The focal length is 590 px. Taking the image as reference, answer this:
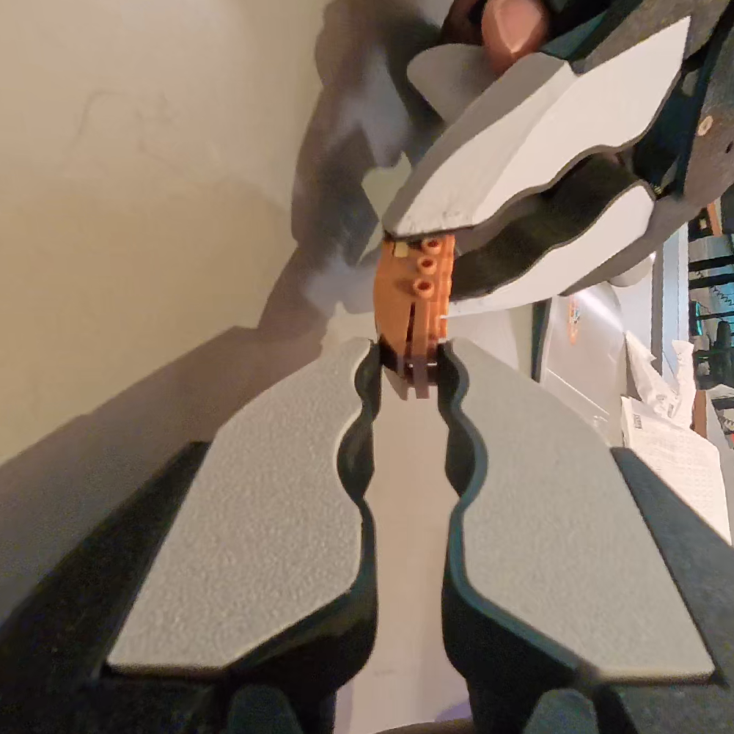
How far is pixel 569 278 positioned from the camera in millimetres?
186

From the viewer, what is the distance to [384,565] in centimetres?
18.4

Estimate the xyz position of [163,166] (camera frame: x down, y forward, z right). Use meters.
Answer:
(-0.044, 0.137, -0.044)

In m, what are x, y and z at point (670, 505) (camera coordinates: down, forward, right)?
(0.020, 0.081, 0.044)

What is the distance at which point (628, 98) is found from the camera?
0.499ft

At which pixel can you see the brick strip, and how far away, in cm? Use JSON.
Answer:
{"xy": [409, 303], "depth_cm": 13.8}

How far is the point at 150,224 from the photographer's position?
0.13m

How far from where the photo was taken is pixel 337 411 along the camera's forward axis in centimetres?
10.3

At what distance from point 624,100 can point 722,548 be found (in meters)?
0.12

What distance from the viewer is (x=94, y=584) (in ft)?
0.24

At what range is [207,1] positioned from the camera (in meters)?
0.15

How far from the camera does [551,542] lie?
76mm
